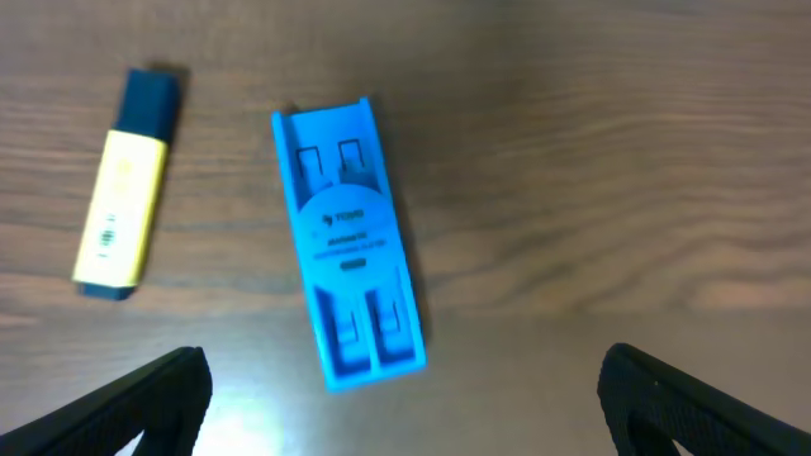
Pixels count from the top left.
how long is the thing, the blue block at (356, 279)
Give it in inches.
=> 5.6 in.
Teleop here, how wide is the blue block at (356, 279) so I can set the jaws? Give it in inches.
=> 1.9 in.
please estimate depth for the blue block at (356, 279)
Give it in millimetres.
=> 199 mm.
